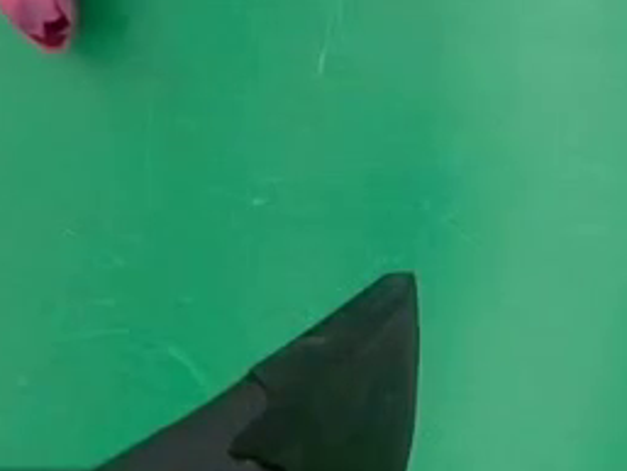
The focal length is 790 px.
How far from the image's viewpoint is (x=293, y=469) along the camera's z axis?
0.069 m

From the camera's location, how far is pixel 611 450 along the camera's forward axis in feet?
1.053

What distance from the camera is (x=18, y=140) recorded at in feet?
1.166

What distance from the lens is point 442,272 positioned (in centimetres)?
32.9

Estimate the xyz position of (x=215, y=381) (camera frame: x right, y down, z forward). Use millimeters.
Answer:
(-38, 60, 346)

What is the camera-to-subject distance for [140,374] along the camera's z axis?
13.77 inches

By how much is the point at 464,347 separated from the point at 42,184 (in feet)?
0.612

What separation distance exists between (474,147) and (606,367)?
10.7cm

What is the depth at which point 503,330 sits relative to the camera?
0.326 metres

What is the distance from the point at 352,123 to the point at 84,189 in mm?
113

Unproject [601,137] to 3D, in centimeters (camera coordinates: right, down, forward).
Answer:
(11.9, -4.0, 31.2)

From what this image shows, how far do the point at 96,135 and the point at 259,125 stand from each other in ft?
0.220

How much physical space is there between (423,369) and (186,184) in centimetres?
12.4

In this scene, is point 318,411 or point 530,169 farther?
point 530,169

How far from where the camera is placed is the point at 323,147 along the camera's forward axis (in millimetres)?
332

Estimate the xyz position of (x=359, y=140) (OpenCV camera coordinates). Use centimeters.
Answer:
(2.0, -3.9, 33.0)

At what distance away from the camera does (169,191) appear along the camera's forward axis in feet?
1.124

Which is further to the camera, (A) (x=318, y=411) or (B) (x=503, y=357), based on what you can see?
(B) (x=503, y=357)

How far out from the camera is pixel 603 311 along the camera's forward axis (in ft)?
1.040

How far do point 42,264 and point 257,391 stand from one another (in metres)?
0.298
